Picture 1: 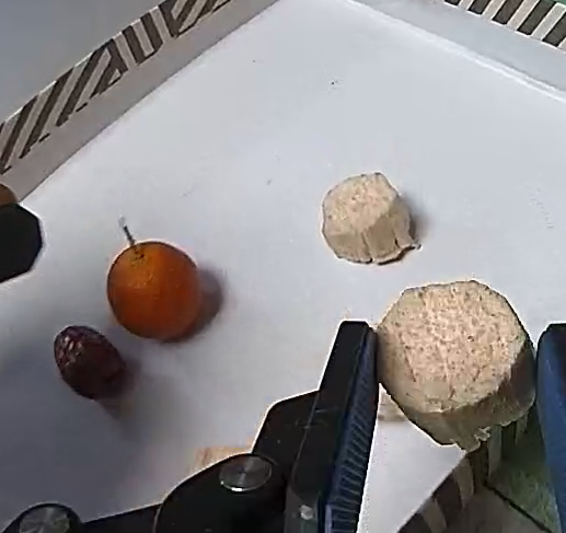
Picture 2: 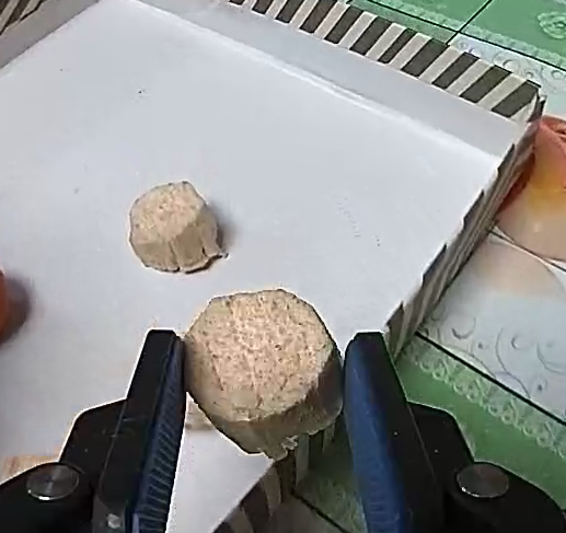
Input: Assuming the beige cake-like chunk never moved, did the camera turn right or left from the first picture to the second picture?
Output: Right
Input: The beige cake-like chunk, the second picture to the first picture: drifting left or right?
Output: Right
